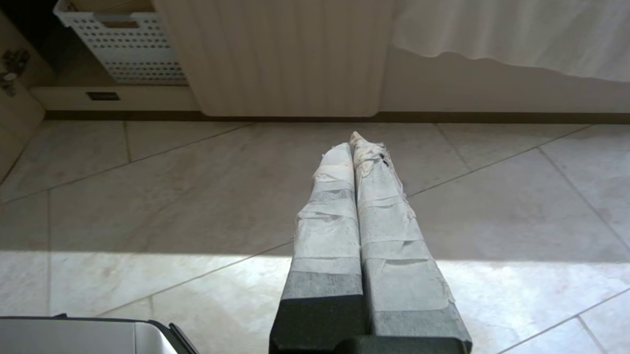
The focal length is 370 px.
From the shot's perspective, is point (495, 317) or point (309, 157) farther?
point (309, 157)

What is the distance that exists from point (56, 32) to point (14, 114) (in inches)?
12.93

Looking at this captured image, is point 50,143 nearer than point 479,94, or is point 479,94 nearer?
point 479,94

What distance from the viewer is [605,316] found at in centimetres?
65.9

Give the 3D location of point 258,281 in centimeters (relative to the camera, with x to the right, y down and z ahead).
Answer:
(-10.9, 20.3, 72.4)

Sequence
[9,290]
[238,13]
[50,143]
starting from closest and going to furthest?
[238,13] → [9,290] → [50,143]

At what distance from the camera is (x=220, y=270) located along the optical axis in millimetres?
739

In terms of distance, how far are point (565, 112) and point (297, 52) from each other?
2.128ft

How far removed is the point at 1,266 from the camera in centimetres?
76.7

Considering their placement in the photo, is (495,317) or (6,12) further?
(6,12)

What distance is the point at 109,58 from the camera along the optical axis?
0.852 meters

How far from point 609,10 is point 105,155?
1.079 meters

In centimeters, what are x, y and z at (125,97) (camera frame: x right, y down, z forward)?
(-44.8, -19.0, 87.5)

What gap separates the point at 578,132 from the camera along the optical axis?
873mm

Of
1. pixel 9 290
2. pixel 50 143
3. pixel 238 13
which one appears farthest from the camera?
pixel 50 143

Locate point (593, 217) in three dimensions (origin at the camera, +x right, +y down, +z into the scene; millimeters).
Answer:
(590, 86, 759)

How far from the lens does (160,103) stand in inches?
35.13

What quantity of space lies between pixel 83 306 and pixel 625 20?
112.2 cm

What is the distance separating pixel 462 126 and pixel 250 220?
0.556 m

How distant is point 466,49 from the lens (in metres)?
0.687

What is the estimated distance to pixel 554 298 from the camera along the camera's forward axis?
0.680 metres

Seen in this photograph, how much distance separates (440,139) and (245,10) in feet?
1.727

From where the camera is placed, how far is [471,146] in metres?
0.863
